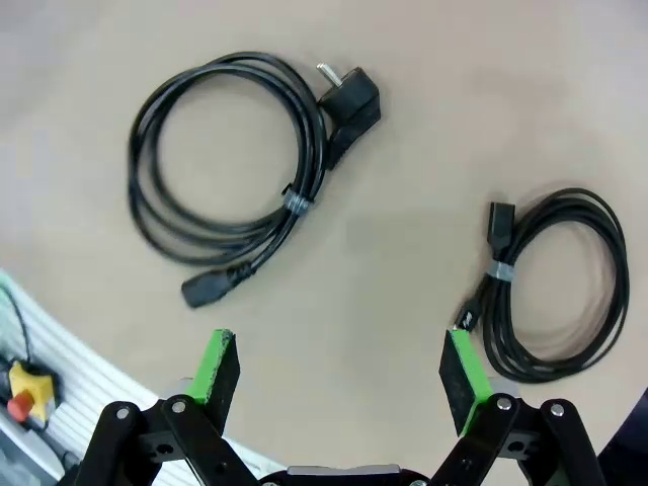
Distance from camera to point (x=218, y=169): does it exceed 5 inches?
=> Yes
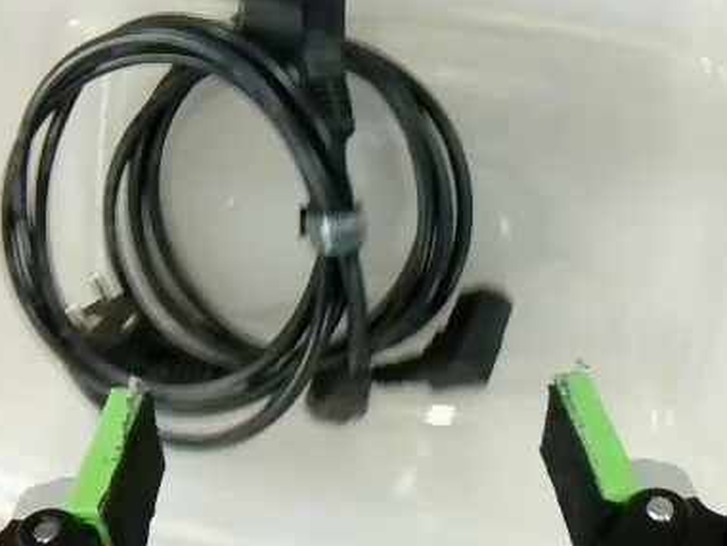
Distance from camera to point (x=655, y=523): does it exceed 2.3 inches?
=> Yes
